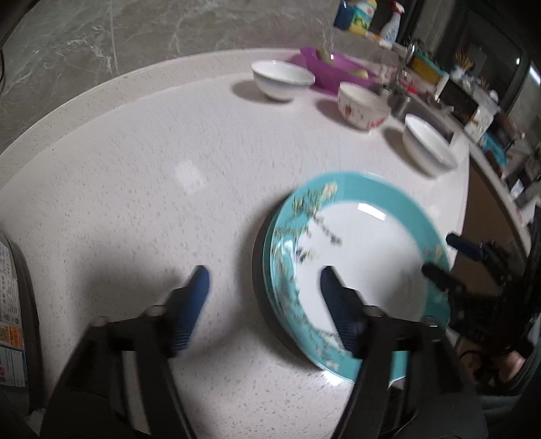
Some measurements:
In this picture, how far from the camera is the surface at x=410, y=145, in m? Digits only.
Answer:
0.328
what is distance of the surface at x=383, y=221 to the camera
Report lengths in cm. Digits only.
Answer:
22.8
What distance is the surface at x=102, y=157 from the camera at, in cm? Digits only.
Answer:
19.5
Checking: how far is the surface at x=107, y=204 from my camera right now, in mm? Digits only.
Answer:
170
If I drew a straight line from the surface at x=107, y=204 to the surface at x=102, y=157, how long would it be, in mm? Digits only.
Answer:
82
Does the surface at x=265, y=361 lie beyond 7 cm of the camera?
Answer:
Yes.
